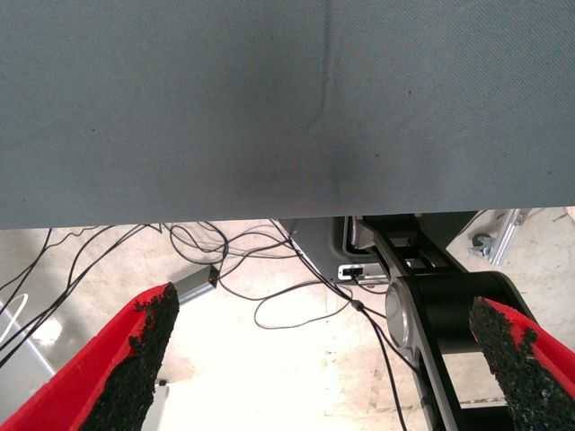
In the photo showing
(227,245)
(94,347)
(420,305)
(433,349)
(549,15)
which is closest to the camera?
(94,347)

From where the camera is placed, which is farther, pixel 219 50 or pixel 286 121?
pixel 286 121

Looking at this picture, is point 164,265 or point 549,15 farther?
point 164,265

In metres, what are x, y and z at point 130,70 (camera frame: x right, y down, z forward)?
(-0.080, -0.073, 0.170)

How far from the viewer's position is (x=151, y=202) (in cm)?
21.3

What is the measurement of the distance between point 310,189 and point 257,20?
3.74 inches

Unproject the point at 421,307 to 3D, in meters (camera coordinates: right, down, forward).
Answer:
(0.181, 0.125, 0.492)

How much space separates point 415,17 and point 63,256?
1.49m

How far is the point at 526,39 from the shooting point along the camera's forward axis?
0.564 ft

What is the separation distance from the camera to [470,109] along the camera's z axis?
19.1cm

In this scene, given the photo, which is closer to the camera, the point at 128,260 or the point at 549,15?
the point at 549,15

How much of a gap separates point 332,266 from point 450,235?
1.093 ft

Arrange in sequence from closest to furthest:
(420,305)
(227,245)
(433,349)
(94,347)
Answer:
(94,347) → (433,349) → (420,305) → (227,245)

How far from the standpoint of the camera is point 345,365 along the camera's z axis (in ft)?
5.90

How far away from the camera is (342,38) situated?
0.547 feet

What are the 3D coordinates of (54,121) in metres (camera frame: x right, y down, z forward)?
(-0.126, -0.051, 0.182)

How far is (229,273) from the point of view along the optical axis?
1.41 metres

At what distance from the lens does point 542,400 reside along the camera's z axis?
70 millimetres

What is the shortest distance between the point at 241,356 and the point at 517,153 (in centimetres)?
171.9

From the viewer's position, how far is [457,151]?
20.5 cm

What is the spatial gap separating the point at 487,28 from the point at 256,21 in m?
0.11

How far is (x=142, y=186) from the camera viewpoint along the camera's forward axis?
0.675 ft

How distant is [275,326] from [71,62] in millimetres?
1546
